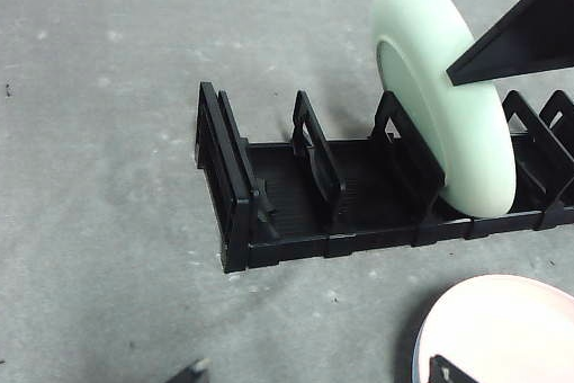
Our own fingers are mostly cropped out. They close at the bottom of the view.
<question>from the fingertips, is the black rack at (x=310, y=196) under 62 centimeters away</question>
<answer>Yes.</answer>
<question>How distant is the pink plate at (x=520, y=335) from the gripper fingertips? Tell me briefly.</question>
<answer>About 32.2 centimeters from the pink plate at (x=520, y=335).</answer>
